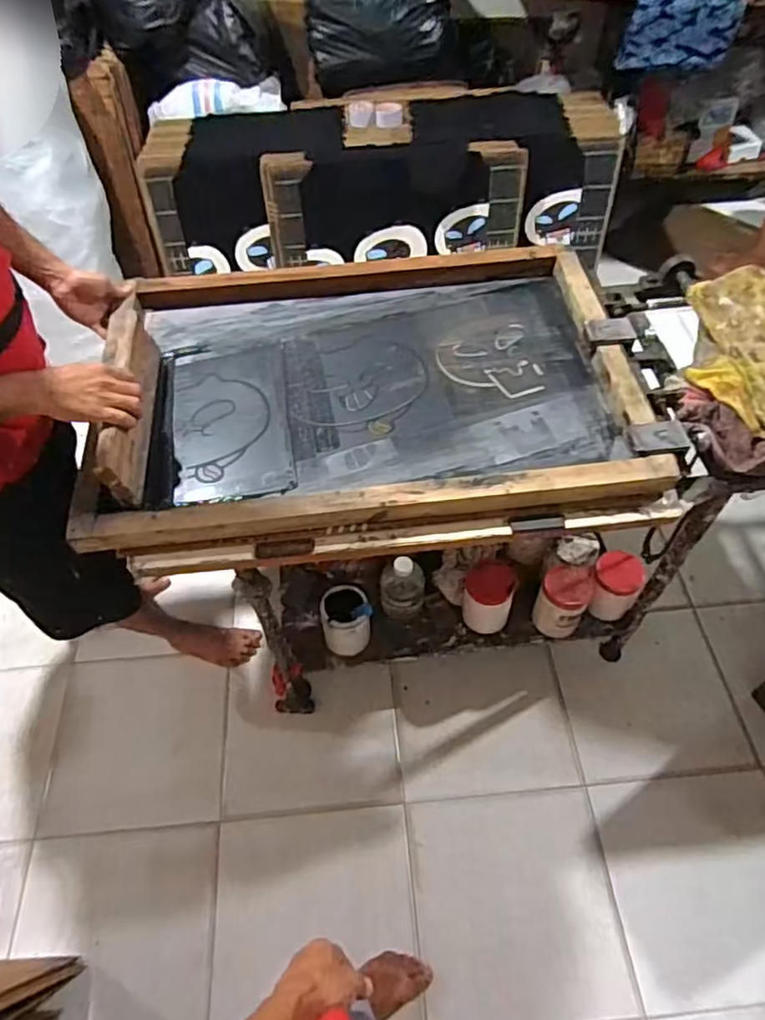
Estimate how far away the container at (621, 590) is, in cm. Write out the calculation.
Edge pixels: (615, 551), (615, 621)
Real span ≈ 15.3 cm
Apparent span = 621 - 551 = 70 px
Focal length ≈ 620 px
Distance from the camera = focal length × real span / apparent span = 620 × 15.3 / 70 = 135.5 cm
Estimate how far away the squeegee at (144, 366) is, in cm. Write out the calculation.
Edge pixels: (136, 290), (111, 494)
Real span ≈ 30.9 cm
Apparent span = √((136 - 111)² + (494 - 290)²) = 206 px
Distance from the camera = focal length × real span / apparent span = 620 × 30.9 / 206 = 93.0 cm
